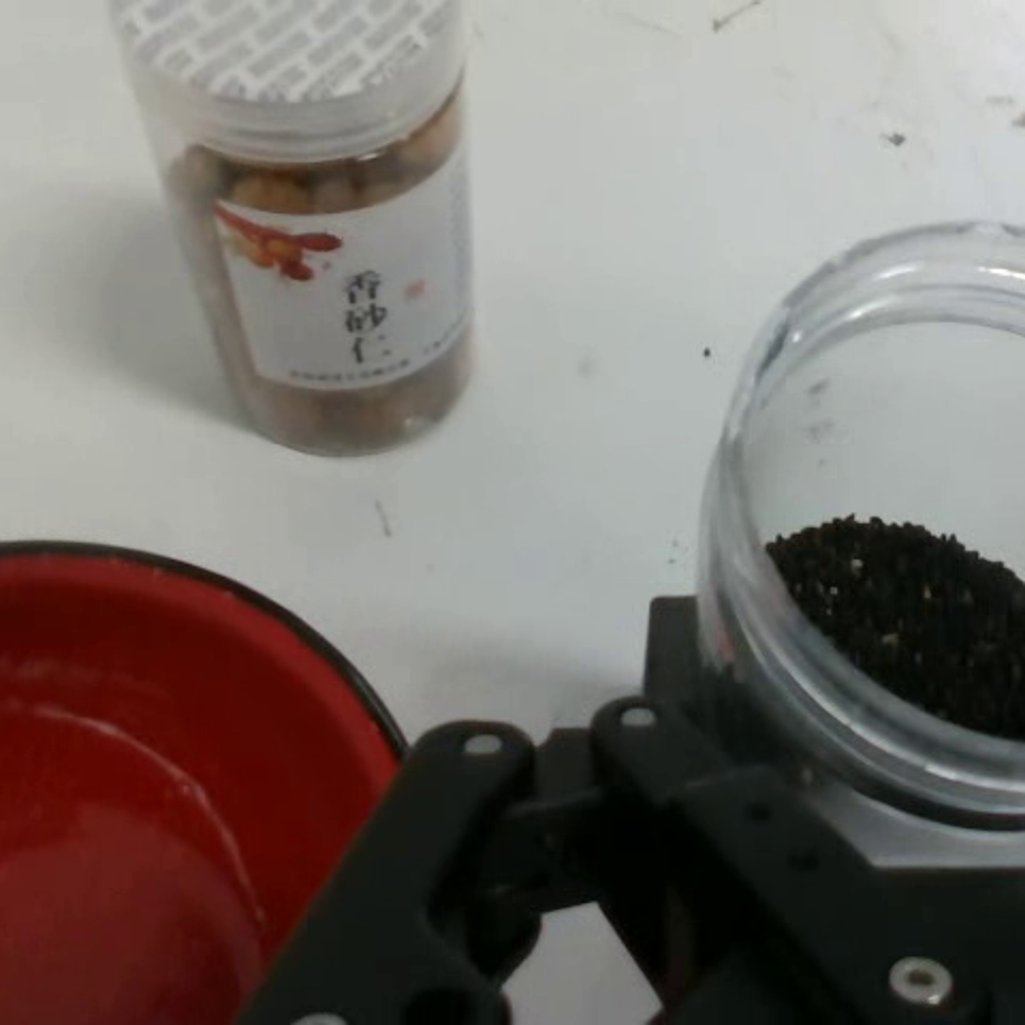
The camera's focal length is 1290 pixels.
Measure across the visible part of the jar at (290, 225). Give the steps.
Real span: about 5.9 cm
Edge pixels: (177, 229), (467, 219)
Span in the image = sqrt((467 - 177)^2 + (229 - 219)^2) = 290 px
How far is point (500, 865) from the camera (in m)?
0.134
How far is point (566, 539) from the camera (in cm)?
32.4
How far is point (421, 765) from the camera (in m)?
0.135
